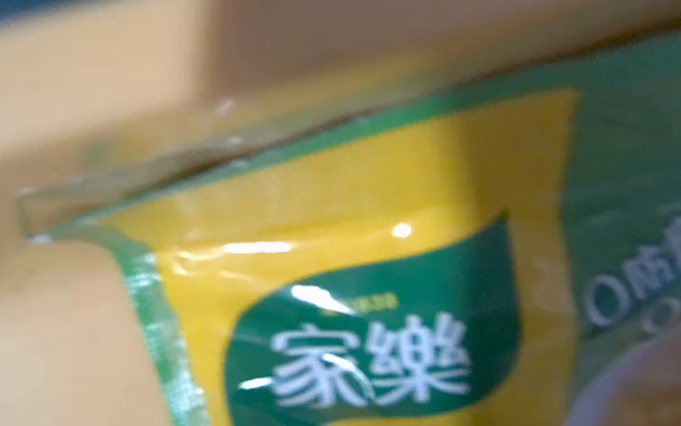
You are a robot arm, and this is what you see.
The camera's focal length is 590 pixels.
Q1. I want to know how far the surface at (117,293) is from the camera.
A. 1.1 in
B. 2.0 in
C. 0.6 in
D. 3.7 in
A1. D

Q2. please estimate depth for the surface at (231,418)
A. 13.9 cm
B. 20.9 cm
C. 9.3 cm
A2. C

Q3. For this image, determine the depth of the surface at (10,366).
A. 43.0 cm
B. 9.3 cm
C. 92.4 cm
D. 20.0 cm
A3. B

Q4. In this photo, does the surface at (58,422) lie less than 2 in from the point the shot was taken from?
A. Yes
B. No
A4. B

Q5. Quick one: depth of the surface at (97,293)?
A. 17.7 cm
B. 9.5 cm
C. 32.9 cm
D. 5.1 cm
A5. B

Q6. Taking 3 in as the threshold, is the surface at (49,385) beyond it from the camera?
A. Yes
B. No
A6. A

